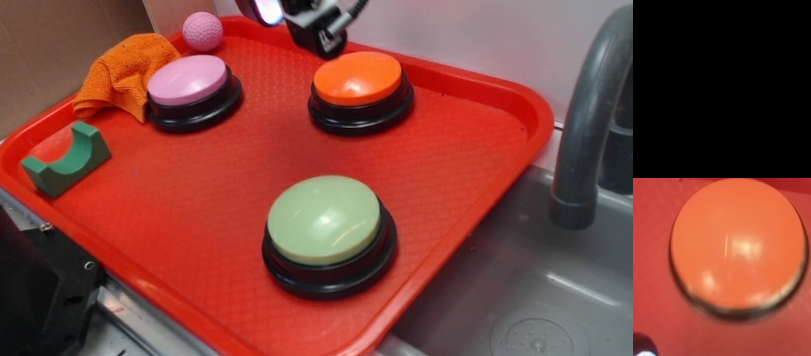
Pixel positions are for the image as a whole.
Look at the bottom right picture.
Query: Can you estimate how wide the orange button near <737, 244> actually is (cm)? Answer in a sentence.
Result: To grasp the orange button near <737, 244>, the gripper must open about 7.2 cm.
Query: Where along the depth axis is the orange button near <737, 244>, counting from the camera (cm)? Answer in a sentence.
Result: The camera sees the orange button near <737, 244> at a depth of 12.7 cm.
